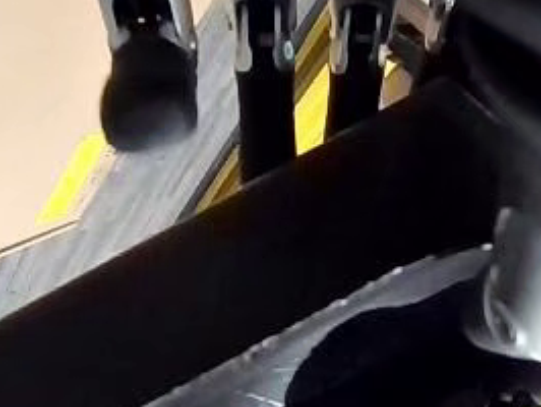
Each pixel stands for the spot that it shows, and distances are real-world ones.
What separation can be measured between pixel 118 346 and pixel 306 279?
0.04m

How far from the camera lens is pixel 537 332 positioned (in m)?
0.10

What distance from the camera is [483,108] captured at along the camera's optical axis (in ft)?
0.43

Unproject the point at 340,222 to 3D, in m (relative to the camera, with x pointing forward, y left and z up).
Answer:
(0.126, -0.014, -0.004)

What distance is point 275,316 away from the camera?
123 millimetres

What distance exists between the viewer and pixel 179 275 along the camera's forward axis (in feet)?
0.44

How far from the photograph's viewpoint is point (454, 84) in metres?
0.14

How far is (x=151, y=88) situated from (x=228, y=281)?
41mm

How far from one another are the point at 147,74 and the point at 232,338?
5.2 centimetres

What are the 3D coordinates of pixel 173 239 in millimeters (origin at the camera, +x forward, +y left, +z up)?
(142, 21, -8)

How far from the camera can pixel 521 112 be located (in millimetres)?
71

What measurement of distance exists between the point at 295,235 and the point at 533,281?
4.8 centimetres

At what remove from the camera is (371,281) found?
119mm

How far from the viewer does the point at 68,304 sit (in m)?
0.14

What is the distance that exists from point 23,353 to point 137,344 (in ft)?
0.09

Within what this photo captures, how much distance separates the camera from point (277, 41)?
0.16 metres

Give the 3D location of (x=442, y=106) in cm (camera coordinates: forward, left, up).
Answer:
(13.4, -3.7, 2.1)
